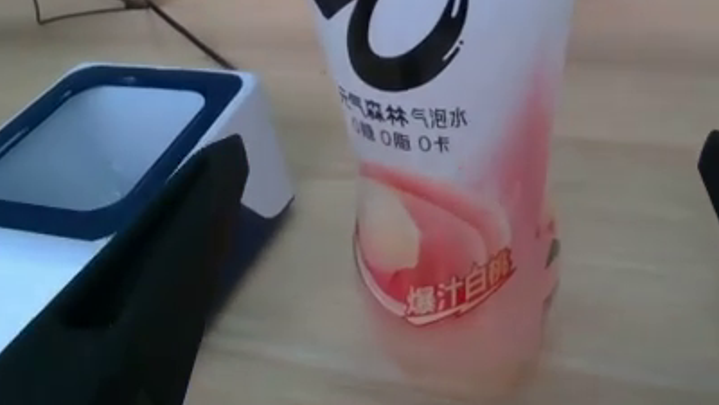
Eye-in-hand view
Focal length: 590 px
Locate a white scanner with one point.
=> column 97, row 213
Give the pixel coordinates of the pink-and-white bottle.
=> column 446, row 123
